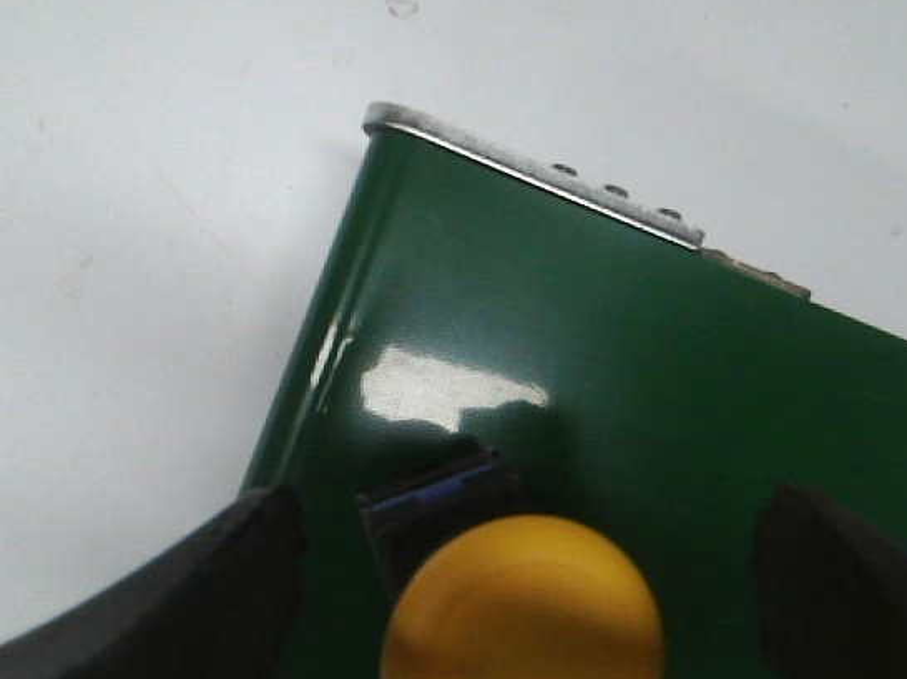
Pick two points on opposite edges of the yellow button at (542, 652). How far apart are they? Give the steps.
Physical size: about 4.1 cm
Edge pixels: (384, 652), (663, 652)
Apparent size = 663 - 384 = 279 px
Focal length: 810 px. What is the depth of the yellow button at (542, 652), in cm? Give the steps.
Depth = focal length * physical size / apparent size = 810 * 4.1 / 279 = 11.9 cm
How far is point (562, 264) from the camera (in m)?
0.186
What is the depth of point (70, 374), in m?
0.225
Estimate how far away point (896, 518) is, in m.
0.207
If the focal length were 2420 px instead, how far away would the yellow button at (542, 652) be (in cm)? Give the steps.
Depth = focal length * physical size / apparent size = 2420 * 4.1 / 279 = 35.6 cm
